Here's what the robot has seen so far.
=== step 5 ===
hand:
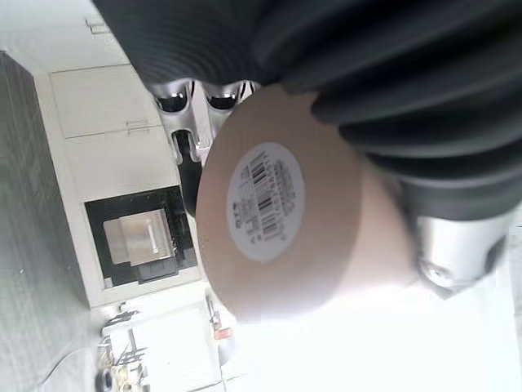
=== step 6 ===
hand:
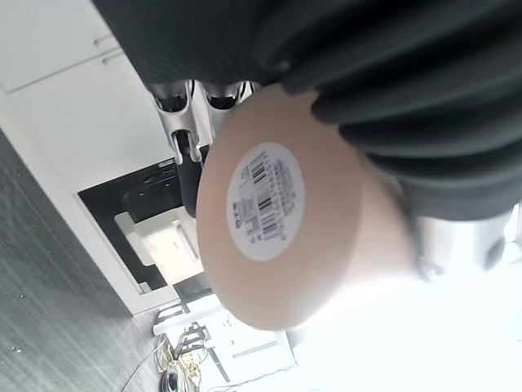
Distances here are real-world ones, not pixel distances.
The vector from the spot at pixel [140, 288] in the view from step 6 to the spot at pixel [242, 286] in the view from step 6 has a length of 51.5 inches.
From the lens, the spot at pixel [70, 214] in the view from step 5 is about 60.1 inches away.
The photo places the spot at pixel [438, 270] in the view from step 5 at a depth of 2.8 inches.
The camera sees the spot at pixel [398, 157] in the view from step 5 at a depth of 2.4 inches.
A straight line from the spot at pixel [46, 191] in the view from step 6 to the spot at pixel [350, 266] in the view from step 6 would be 50.1 inches long.
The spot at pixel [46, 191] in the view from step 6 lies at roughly 38.9 inches from the camera.
